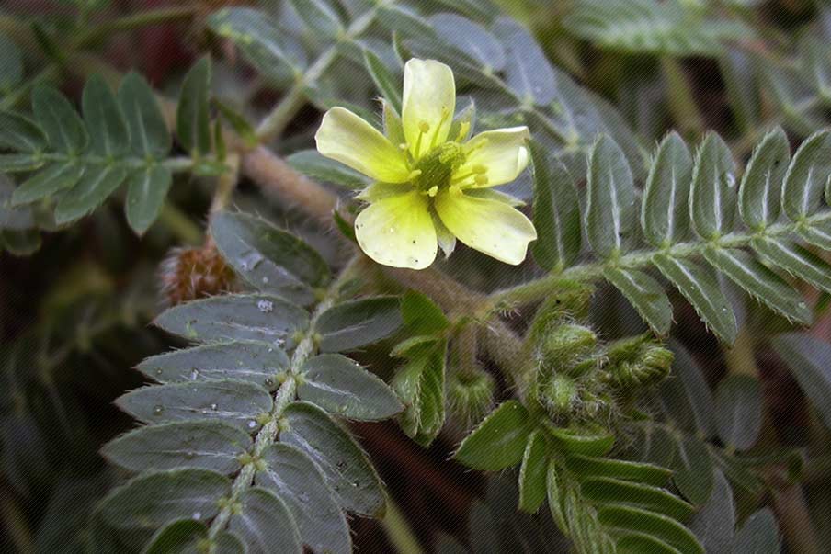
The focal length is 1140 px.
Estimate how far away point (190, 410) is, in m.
0.063
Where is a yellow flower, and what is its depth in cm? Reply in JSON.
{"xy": [432, 175], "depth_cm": 6.8}
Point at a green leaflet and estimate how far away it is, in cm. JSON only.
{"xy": [198, 402], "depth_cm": 6.3}
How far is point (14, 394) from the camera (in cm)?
8.2
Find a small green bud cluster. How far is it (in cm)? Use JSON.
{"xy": [593, 371], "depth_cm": 6.5}
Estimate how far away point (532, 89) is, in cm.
7.9
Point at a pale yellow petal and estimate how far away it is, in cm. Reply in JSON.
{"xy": [487, 226], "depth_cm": 6.8}
